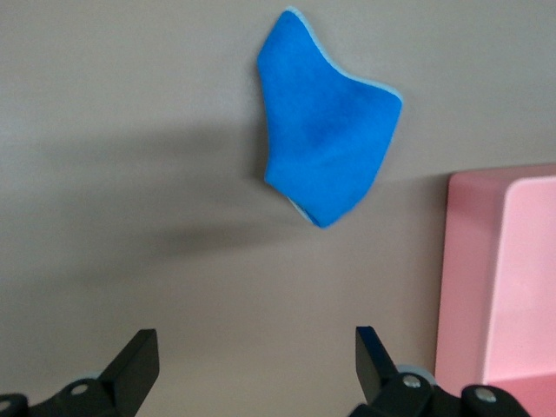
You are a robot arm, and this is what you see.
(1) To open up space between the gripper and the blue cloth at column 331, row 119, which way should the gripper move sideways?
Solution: Left.
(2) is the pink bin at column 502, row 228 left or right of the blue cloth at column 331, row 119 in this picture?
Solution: Right.
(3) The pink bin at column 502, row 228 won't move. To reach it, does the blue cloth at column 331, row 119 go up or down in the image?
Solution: Down.
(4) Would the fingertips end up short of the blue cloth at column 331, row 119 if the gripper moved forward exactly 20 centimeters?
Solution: No.
